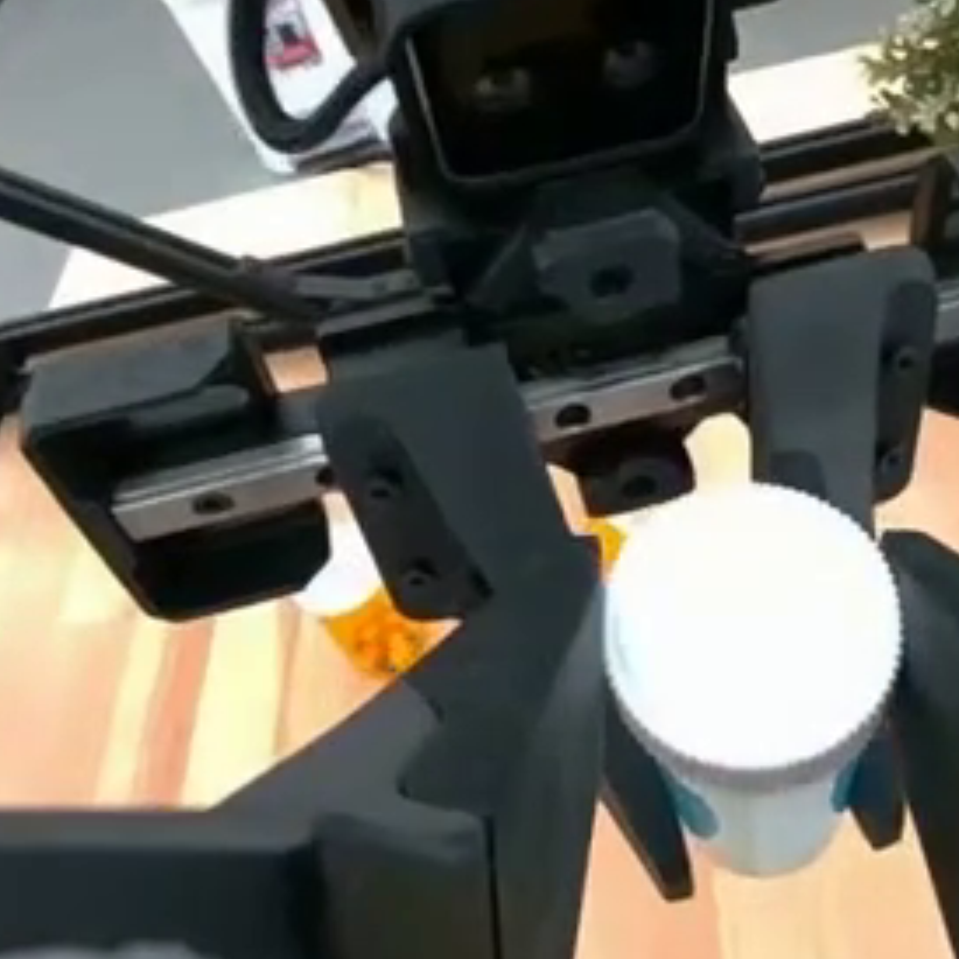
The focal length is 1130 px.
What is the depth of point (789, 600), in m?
0.096
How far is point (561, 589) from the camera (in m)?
0.091
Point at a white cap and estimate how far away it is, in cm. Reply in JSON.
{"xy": [754, 593], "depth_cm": 9.7}
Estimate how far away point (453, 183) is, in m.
0.178
